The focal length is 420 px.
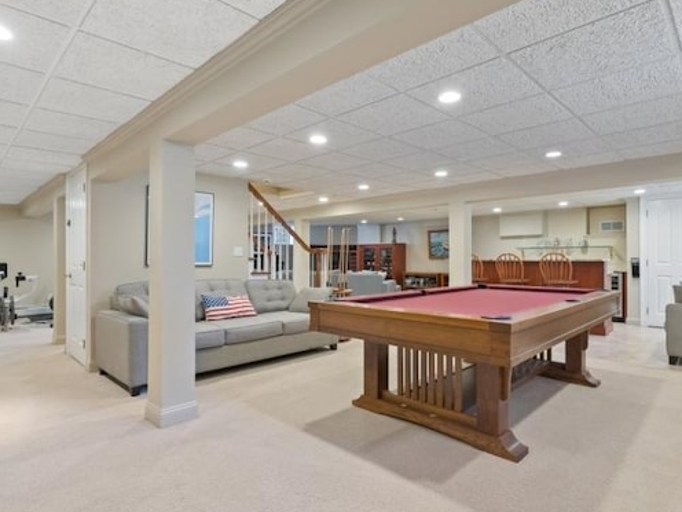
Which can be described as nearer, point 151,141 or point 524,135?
point 151,141

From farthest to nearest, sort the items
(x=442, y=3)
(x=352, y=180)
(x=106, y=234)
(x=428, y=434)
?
1. (x=352, y=180)
2. (x=106, y=234)
3. (x=428, y=434)
4. (x=442, y=3)

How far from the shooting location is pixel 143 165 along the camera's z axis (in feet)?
12.1

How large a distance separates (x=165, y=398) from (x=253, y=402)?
685 millimetres

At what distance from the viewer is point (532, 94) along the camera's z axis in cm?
281

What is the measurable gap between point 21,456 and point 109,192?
276cm

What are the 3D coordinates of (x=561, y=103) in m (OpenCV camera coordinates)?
(1.58, -1.09, 2.97)

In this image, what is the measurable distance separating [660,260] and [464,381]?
561cm

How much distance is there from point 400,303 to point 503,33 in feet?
6.23

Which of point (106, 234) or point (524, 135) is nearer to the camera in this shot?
point (524, 135)

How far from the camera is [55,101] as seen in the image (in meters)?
2.85

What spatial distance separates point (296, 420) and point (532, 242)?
25.9ft

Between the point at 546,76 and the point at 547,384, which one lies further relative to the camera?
the point at 547,384

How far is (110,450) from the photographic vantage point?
253 cm

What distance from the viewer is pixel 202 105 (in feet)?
8.29

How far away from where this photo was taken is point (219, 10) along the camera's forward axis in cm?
184

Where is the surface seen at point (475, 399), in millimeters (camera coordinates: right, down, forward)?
(1050, 1121, 3276)

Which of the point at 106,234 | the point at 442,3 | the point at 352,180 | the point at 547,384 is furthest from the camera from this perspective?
the point at 352,180

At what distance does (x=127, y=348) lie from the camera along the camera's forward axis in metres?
3.58

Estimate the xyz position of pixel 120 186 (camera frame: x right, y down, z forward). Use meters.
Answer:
(-2.36, -0.74, 4.55)

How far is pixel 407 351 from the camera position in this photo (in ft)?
10.3

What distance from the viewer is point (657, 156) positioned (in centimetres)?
446

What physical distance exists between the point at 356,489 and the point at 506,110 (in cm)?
272
